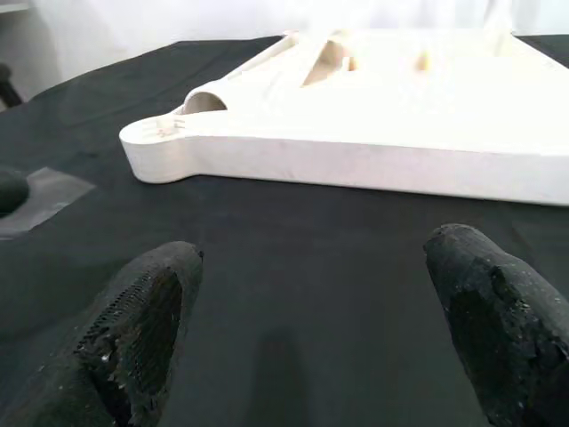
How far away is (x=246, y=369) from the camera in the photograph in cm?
14.6

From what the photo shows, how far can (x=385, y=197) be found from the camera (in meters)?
0.23

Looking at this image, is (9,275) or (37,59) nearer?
(9,275)

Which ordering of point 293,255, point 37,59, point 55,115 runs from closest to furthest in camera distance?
point 293,255 < point 55,115 < point 37,59

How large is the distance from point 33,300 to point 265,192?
0.475 feet

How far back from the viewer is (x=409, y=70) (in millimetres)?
425

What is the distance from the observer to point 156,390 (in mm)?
71

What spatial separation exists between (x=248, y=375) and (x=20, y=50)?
1235 mm

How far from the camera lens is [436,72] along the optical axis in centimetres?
40.2

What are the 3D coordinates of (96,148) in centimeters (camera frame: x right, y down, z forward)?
(-18.2, -6.0, 34.5)

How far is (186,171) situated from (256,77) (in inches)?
5.70

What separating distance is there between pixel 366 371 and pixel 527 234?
0.410ft

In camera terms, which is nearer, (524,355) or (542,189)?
(524,355)

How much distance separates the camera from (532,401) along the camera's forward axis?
6.1 cm

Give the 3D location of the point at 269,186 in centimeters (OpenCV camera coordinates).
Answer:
(-1.1, -1.7, 25.4)

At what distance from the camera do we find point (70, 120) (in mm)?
429

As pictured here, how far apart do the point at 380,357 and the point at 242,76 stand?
11.81 inches

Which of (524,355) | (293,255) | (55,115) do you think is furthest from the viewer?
(55,115)

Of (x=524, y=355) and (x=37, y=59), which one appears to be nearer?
(x=524, y=355)

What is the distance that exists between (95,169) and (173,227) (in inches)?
5.02

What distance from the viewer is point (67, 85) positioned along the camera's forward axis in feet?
1.91

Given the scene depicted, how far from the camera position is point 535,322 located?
6.1cm

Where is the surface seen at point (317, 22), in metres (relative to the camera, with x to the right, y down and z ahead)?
(0.069, -0.404, 0.775)
